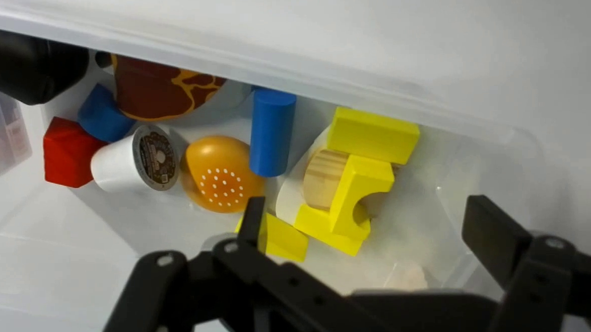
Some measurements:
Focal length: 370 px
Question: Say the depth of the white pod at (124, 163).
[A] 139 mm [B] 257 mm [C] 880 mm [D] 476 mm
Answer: [B]

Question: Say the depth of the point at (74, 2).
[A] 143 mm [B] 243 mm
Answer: [B]

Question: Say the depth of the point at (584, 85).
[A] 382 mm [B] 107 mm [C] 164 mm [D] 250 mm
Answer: [D]

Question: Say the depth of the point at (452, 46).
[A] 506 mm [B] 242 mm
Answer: [B]

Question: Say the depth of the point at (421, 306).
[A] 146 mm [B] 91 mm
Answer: [B]

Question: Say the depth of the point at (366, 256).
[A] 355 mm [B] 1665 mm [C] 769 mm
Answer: [A]

